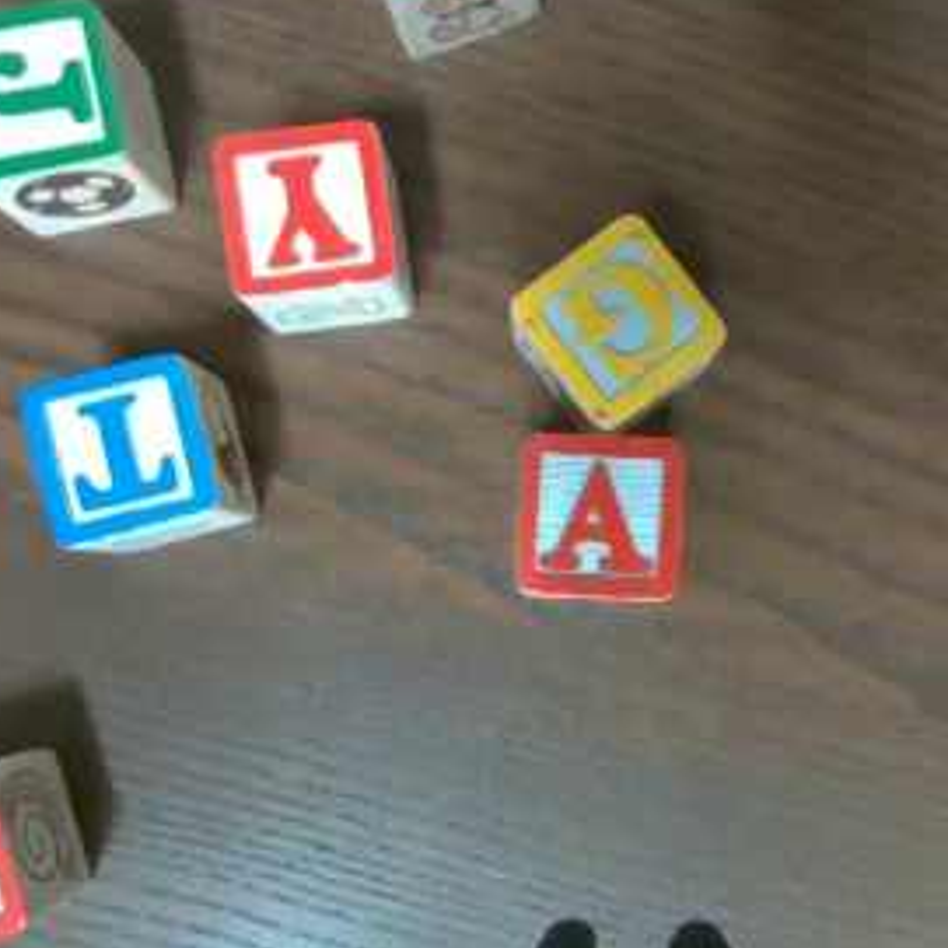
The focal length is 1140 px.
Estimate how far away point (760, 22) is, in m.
0.243
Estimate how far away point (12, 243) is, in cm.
23.3
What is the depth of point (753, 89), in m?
0.243
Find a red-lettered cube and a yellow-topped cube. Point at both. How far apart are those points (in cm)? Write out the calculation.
Red-lettered cube: at (309, 183), depth ≈ 20.7 cm
Yellow-topped cube: at (620, 327), depth ≈ 21.1 cm
Gap in the image plane ≈ 6.2 cm
Depth gap = 21.1 - 20.7 = 0.4 cm
Total distance = √(gap in the image plane² + depth gap²) = √(6.2² + 0.4²) = 6.2 cm
